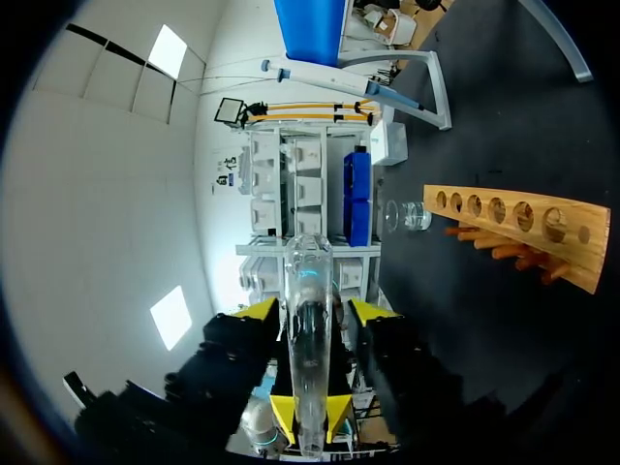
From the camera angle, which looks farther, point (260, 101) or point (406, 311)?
point (260, 101)

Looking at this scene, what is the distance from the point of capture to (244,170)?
2.289 m

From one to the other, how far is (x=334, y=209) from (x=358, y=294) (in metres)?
1.004

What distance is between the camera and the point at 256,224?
6.053 feet

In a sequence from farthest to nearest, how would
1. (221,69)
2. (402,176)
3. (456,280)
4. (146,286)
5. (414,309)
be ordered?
(221,69), (146,286), (402,176), (414,309), (456,280)

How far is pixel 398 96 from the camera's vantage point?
220 mm

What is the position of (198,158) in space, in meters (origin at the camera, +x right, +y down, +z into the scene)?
(-1.538, -0.899, 2.285)

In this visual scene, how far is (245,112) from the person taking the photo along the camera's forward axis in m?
1.527

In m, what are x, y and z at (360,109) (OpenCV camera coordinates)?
(0.449, -1.123, 1.709)

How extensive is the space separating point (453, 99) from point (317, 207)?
1676 millimetres

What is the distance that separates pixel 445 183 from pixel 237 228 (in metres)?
2.449

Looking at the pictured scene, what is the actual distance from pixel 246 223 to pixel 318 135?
4.416 feet

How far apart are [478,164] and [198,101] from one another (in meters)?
3.127

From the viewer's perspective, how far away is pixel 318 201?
1.766m

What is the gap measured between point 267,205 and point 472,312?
1.777 meters

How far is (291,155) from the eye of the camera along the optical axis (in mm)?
1604

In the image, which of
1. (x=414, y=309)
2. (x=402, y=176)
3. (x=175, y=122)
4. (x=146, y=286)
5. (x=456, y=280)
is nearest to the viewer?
(x=456, y=280)

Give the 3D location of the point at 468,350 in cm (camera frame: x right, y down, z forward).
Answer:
(23.6, 19.0, 20.1)

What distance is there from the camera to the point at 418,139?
0.385 meters

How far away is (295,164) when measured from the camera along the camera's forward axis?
66.75 inches

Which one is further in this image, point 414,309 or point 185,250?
point 185,250

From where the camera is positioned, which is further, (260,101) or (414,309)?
(260,101)

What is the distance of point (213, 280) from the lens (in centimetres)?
261.5
